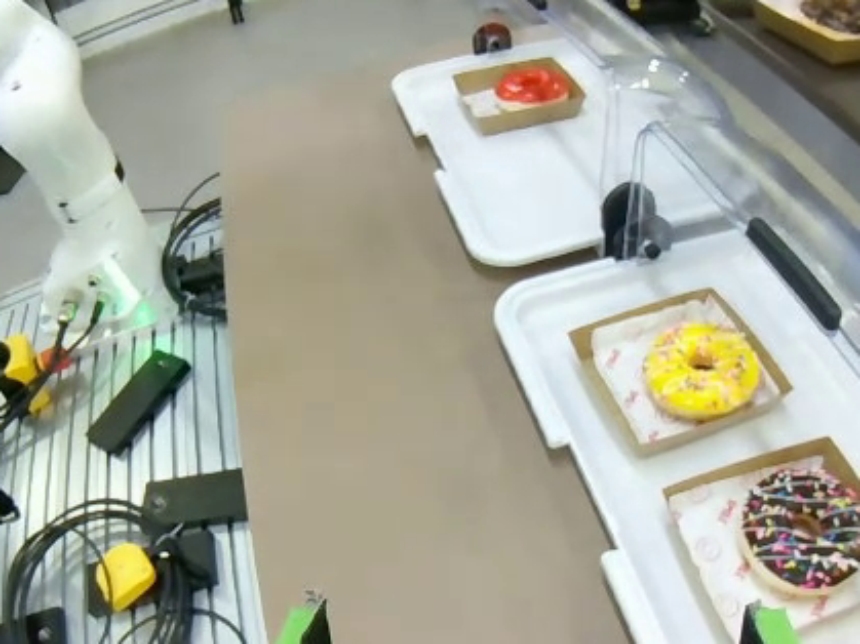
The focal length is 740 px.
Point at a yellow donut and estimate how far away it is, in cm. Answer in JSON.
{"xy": [700, 370], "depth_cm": 58.8}
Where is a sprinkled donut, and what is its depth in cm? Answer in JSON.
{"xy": [807, 536], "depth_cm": 47.7}
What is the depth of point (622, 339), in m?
0.634
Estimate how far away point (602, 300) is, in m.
0.665
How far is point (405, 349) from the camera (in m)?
0.659
